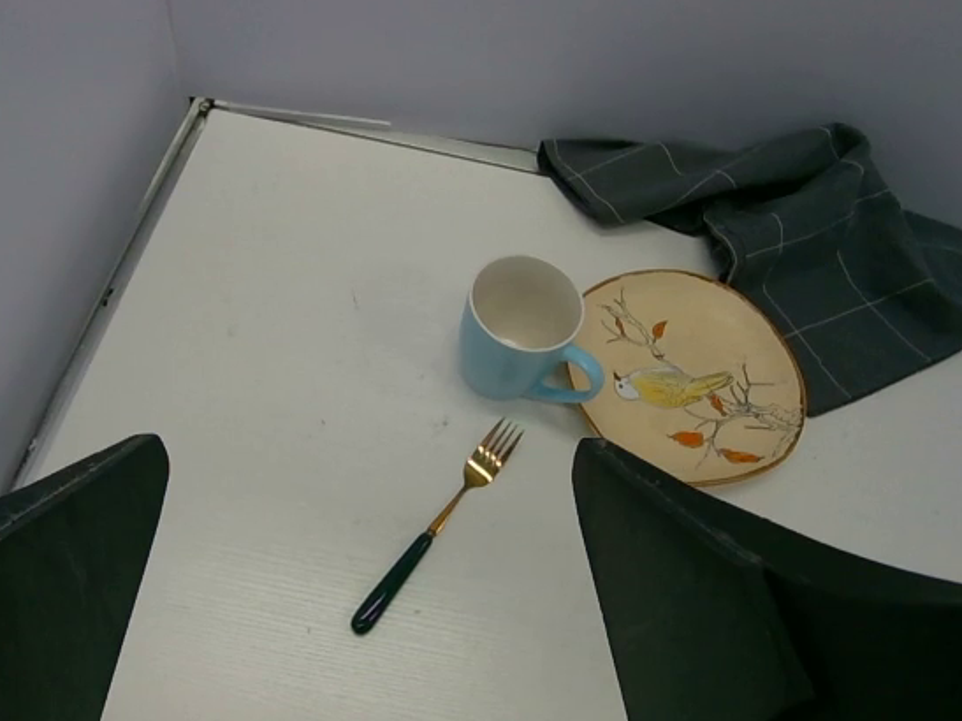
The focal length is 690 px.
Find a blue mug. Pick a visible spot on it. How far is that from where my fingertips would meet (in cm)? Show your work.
Where the fingertips would meet: at (370, 449), depth: about 14.9 cm
Blue mug: at (521, 320), depth: about 54.1 cm
Ahead = object depth - fingertip depth = 54.1 - 14.9 = 39.2 cm
Right of the fingertips: about 10.4 cm
Down from the fingertips: about -5.6 cm
Total distance = sqrt(ahead^2 + right^2 + down^2) = sqrt(39.2^2 + 10.4^2 + (-5.6)^2) = 40.9 cm
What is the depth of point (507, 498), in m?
0.513
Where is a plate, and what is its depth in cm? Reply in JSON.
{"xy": [702, 396], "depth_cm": 55.6}
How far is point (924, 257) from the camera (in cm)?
61.1
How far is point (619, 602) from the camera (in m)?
0.120
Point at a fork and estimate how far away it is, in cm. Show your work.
Pixel: (491, 456)
Edge pixels: (360, 634), (513, 423)
Size in the image = sqrt((513 - 360)^2 + (634 - 423)^2) = 261 px
True size: about 19.5 cm
Depth = focal length * true size / size in the image = 690 * 19.5 / 261 = 51.6 cm
